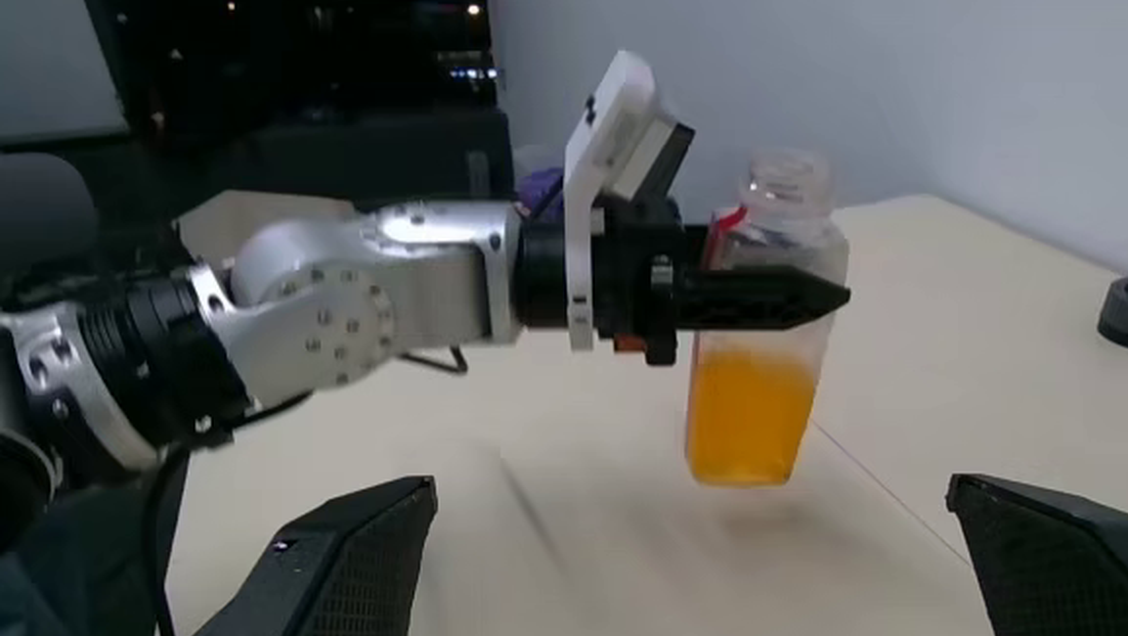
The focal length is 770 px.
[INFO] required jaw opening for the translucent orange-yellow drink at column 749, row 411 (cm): 6
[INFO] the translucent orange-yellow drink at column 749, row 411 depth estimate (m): 0.35
